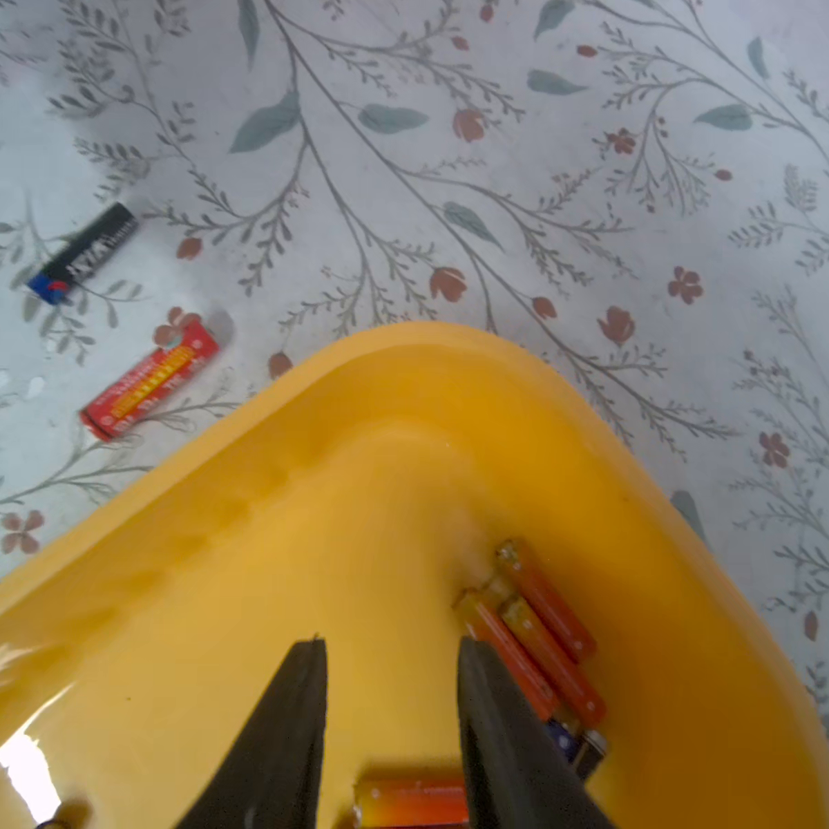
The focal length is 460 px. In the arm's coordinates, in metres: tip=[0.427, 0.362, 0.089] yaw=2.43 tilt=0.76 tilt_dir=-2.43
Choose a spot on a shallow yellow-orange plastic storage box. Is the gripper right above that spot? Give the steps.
Shallow yellow-orange plastic storage box: at (320, 522)
Spot straight below the gripper: (366, 623)
Offset right in the image ~ -0.018 m
Offset up in the image ~ 0.031 m
Image right, in the arm's axes = (cos(yaw), sin(yaw)) = (cos(2.43), sin(2.43)) = (-0.757, 0.653)
Image up, in the arm's axes = (-sin(yaw), cos(yaw)) = (-0.653, -0.757)
Move = offset right * image right + offset up * image up = -0.018 * (-0.757, 0.653) + 0.031 * (-0.653, -0.757) = (-0.007, -0.035) m
Target = tip + move = (0.427, 0.362) + (-0.007, -0.035) = (0.420, 0.327) m
Distance to move = sqrt((-0.007)**2 + (-0.035)**2) = 0.036 m
Lined up (within 0.02 m)? 0.036 >= 0.02, so no
